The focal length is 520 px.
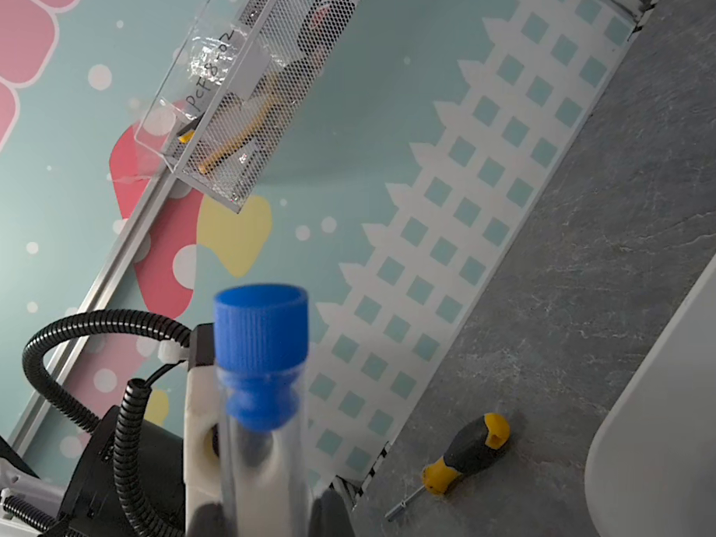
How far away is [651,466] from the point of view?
1.198 ft

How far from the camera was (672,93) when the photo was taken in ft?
1.939

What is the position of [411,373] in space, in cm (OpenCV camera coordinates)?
(6.6, 13.9, 78.4)

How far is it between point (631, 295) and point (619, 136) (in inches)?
8.12

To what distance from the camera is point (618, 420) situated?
1.196 feet

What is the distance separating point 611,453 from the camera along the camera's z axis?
0.363 meters

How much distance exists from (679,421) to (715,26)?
0.415 m

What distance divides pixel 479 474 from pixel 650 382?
0.737 feet

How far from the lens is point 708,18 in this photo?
0.605 m

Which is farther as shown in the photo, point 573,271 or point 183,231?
point 183,231

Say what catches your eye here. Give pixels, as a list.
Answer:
- blue cap (261, 343)

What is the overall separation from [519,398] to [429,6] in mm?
475

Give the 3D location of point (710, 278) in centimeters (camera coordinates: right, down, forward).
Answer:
(20.4, 0.4, 36.2)

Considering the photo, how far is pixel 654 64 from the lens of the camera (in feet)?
2.107

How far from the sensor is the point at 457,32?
0.730 m

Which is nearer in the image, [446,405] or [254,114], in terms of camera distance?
[254,114]

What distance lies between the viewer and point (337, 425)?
2.518 ft

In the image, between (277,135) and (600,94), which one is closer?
(277,135)
